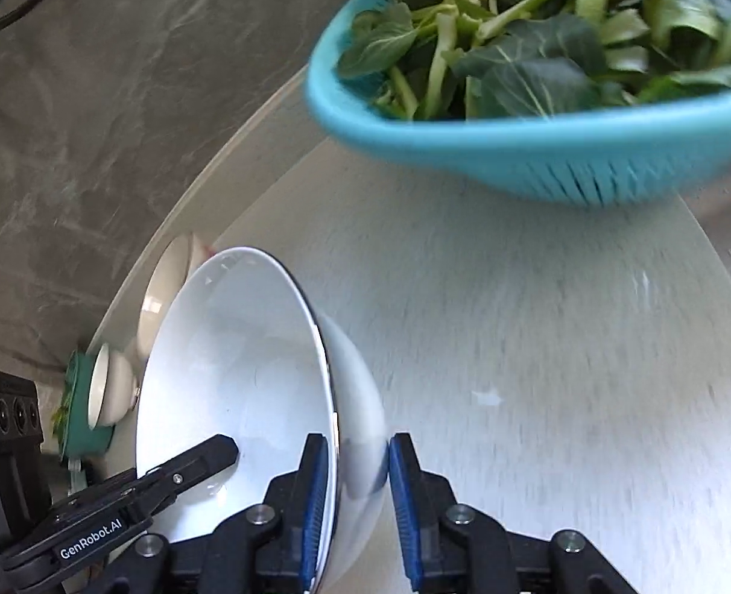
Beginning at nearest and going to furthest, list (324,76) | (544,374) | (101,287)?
1. (544,374)
2. (324,76)
3. (101,287)

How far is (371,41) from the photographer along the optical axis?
6.38 inches

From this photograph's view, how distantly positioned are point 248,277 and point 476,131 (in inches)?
4.60

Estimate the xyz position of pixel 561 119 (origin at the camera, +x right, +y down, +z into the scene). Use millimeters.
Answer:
(44, -42, 69)

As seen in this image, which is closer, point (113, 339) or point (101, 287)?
point (101, 287)

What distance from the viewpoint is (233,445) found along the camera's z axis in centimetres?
17.3

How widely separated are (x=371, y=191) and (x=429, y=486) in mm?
205

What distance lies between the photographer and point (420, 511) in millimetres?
75

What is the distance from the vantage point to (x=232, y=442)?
0.572 ft

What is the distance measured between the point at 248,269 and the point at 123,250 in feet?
1.100

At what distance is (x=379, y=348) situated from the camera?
199mm

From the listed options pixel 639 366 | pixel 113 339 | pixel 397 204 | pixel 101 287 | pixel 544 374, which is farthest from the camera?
pixel 113 339

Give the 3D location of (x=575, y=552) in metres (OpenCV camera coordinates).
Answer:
(0.045, 0.051, 0.055)

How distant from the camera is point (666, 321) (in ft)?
0.366

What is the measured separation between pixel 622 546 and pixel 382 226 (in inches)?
8.36

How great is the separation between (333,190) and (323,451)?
22.1 cm

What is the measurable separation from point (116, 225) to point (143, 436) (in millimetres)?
288

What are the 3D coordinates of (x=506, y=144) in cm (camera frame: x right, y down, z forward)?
(3.3, -3.7, 7.8)

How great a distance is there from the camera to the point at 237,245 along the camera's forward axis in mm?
354

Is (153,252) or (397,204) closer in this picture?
(397,204)

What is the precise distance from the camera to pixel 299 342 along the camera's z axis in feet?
0.547

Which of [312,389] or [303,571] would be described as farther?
[312,389]

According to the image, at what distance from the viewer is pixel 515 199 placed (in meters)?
0.177
